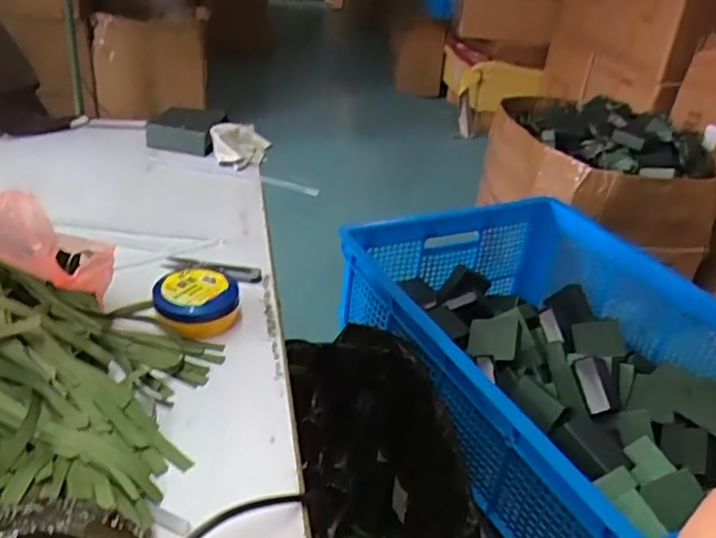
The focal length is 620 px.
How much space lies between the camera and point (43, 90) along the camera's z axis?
247.7cm

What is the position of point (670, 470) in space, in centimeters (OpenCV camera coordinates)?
(46.2, 29.8, 91.5)

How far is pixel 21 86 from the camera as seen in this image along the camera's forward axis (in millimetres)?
815

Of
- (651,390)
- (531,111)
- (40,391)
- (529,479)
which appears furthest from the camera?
(531,111)

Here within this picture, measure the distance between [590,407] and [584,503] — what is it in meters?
0.332

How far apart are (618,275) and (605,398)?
0.440m

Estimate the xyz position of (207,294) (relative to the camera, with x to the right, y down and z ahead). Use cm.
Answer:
(-13.0, 2.2, 53.4)

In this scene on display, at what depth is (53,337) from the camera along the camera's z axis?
0.458 metres

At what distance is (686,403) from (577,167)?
80.1cm

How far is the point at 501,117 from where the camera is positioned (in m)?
1.909

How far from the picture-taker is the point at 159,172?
0.818 meters

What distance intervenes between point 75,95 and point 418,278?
1.836m

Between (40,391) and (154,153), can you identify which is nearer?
(40,391)

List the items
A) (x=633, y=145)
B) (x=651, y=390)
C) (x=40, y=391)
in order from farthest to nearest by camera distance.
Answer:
(x=633, y=145)
(x=651, y=390)
(x=40, y=391)

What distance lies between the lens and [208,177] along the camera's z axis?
827 millimetres

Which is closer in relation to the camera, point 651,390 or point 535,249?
point 651,390

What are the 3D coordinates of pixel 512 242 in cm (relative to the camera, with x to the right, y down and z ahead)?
(35.5, -6.2, 142.3)

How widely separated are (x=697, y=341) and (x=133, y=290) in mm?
1002

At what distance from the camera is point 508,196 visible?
6.761 feet

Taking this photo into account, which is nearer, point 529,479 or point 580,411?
point 529,479

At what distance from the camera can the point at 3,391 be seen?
1.378ft

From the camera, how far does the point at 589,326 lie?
1.264 metres

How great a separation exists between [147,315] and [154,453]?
149mm
